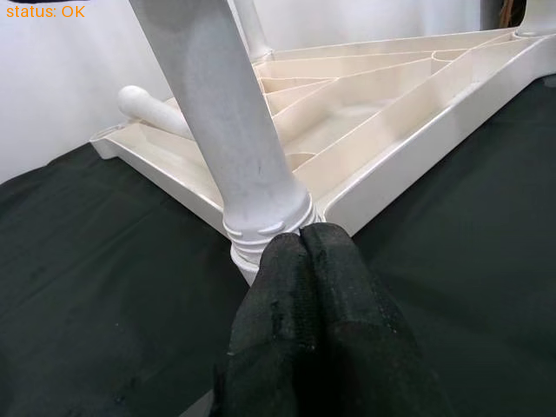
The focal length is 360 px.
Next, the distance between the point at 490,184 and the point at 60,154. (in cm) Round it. 66
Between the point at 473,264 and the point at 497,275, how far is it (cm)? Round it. 1
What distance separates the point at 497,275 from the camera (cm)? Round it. 16
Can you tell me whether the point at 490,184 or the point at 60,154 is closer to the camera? point at 490,184
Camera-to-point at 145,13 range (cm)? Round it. 11
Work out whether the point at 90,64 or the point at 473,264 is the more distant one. point at 90,64
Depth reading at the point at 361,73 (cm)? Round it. 32
